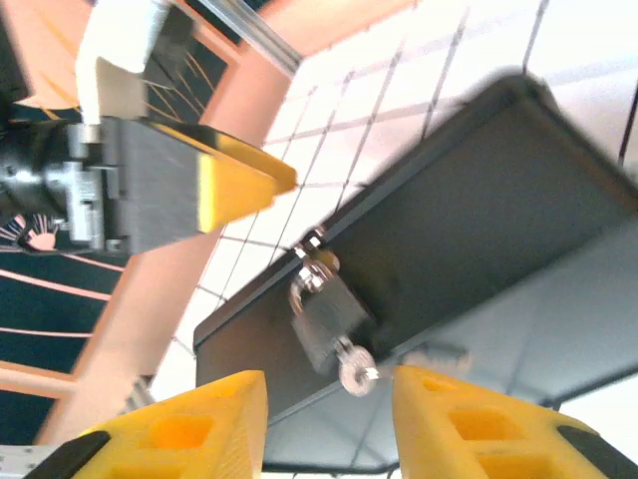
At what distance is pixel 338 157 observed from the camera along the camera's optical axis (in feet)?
1.839

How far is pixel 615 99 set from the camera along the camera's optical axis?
0.999 feet

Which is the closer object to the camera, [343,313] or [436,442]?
[436,442]

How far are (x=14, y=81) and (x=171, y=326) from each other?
63.3 cm

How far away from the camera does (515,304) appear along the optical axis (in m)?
0.134

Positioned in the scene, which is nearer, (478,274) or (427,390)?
(427,390)

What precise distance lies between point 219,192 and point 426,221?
0.294 ft

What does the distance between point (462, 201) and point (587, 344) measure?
98mm

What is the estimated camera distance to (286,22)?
2.568 feet

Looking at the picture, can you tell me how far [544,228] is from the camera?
0.124 m

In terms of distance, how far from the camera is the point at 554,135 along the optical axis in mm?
136

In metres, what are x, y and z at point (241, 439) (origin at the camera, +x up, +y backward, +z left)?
(-0.035, -0.070, 0.014)

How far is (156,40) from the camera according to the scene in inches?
7.91

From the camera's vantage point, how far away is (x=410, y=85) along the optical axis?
50.8cm

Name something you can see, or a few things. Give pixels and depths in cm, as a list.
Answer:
- key (356, 371): 14.5 cm
- small silvery padlock (329, 311): 16.3 cm

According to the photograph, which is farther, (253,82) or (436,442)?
(253,82)

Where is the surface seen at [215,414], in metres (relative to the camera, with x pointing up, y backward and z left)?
(-0.030, -0.069, 0.018)

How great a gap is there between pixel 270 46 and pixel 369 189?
76.4 cm
